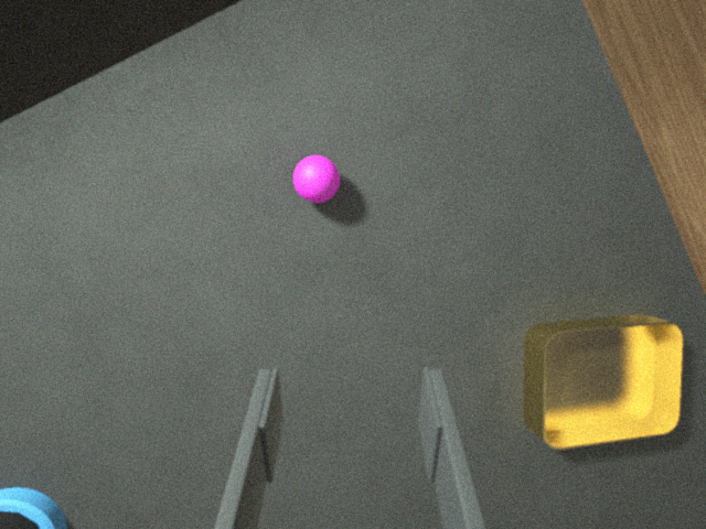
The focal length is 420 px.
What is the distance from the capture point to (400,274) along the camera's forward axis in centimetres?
43.3

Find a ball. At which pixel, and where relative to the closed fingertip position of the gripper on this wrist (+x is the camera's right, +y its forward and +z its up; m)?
(317,179), offset (-0.031, 0.245, 0.114)

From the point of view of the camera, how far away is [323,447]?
1.434 ft

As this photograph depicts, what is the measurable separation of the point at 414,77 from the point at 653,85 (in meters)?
1.271

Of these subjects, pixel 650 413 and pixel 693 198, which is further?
pixel 693 198

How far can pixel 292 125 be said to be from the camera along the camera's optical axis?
15.80 inches

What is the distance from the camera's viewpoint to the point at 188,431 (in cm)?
41.3

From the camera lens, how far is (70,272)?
0.382m

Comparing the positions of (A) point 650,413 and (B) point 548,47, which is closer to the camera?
(B) point 548,47

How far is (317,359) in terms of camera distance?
42.7cm

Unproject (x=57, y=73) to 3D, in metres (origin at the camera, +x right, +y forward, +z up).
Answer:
(-0.651, 0.917, 0.422)

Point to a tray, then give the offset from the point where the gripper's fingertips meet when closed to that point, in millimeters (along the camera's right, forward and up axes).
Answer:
[602, 379], offset (290, 358, -95)

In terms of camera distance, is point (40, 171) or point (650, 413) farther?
point (650, 413)

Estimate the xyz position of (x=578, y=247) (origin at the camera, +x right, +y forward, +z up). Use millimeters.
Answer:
(251, 463, 19)

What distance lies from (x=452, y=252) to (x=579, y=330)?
15.3 centimetres

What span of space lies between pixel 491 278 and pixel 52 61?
3.243ft

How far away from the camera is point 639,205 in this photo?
47.1 centimetres

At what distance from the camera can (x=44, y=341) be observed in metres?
0.384
